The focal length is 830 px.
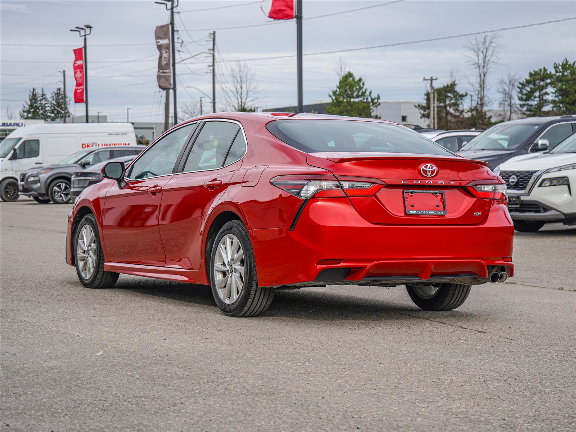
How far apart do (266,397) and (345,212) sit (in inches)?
71.4

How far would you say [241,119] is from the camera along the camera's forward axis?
656 centimetres

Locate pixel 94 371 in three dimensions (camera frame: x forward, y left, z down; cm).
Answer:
(450, 105, 85)

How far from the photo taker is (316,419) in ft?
12.0

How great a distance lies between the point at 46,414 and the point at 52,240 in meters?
10.4

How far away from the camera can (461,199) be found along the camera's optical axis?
5836mm

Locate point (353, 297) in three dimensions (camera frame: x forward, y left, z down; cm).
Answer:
(765, -61, 75)

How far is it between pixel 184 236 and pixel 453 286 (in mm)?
2194

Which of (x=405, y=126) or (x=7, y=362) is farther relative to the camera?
(x=405, y=126)

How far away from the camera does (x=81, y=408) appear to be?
3.81 meters

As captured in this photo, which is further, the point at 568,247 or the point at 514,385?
the point at 568,247

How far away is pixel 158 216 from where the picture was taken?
7.01 m

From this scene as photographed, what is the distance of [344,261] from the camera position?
217 inches

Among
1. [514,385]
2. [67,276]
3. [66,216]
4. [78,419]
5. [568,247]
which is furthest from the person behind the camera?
[66,216]

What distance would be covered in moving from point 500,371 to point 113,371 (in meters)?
2.14

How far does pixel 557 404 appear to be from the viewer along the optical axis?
3939mm

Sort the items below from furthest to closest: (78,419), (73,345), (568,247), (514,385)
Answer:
(568,247), (73,345), (514,385), (78,419)

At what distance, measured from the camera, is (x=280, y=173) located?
5672mm

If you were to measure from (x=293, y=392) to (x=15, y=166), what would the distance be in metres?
27.8

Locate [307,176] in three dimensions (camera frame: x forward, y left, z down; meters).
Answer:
(5.51, -0.13, -0.26)

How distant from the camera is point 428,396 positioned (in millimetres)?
4039

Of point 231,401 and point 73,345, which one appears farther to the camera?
point 73,345

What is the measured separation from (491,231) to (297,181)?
149 centimetres
